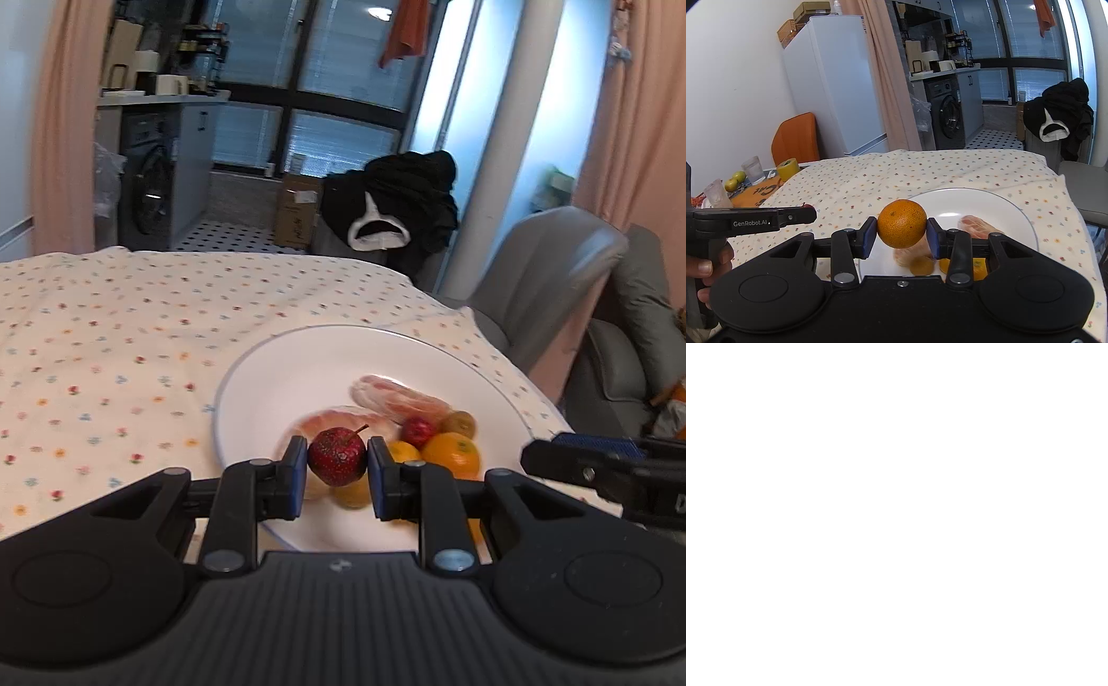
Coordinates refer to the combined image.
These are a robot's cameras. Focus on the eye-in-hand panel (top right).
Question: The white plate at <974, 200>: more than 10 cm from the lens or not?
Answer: Yes

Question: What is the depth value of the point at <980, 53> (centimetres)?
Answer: 220.2 cm, roughly.

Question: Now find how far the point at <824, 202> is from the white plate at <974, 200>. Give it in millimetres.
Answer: Close to 307 mm.

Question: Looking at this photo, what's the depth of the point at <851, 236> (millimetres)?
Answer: 100 mm, roughly.

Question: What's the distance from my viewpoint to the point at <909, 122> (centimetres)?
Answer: 134.2 cm.

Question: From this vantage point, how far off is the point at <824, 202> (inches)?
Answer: Somewhere near 16.0 in.

